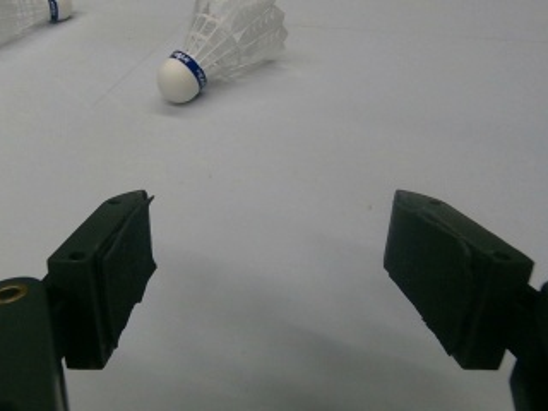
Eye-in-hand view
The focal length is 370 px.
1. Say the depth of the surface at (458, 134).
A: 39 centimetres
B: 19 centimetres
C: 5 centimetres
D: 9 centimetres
B: 19 centimetres
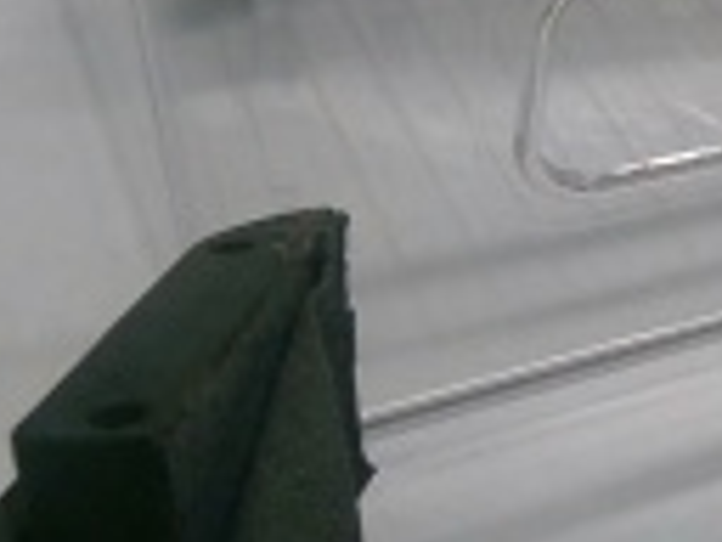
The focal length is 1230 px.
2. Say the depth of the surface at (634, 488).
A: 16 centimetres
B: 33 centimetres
A: 16 centimetres
